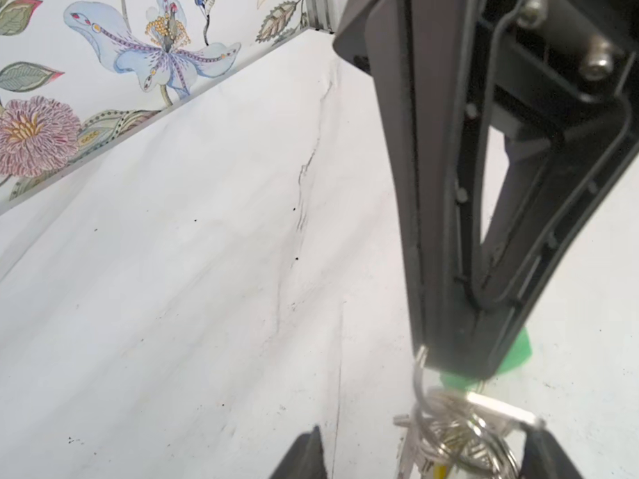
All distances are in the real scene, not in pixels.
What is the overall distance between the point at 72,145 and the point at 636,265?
24.08 inches

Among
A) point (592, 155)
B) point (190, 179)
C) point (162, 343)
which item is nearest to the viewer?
point (592, 155)

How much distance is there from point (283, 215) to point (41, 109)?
0.963 feet

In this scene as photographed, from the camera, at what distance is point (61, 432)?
1.188 ft

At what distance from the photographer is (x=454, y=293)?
88 millimetres

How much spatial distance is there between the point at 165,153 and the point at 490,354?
0.530 m

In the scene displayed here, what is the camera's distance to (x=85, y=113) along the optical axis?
60.2cm

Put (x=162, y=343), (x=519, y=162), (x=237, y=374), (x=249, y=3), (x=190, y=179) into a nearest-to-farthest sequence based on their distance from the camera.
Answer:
(x=519, y=162) < (x=237, y=374) < (x=162, y=343) < (x=190, y=179) < (x=249, y=3)

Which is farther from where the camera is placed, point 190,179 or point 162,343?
point 190,179

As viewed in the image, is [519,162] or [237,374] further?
[237,374]

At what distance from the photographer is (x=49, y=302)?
44.3 cm

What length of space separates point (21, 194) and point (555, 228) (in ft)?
1.983

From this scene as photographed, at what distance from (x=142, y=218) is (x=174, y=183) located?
0.164ft

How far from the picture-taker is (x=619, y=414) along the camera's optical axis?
0.288 meters

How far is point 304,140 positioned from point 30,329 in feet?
0.959

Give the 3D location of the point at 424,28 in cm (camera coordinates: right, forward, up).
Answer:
(2.1, 8.9, 4.0)

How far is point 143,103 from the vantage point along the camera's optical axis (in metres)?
0.650

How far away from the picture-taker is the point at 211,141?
57.6 cm

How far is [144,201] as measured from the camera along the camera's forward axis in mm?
517

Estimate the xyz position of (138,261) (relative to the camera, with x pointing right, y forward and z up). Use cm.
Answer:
(-15.0, 46.0, -1.5)

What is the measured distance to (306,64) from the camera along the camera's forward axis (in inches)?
26.96

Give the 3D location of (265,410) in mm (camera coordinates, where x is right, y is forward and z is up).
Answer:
(-32, 343, -106)
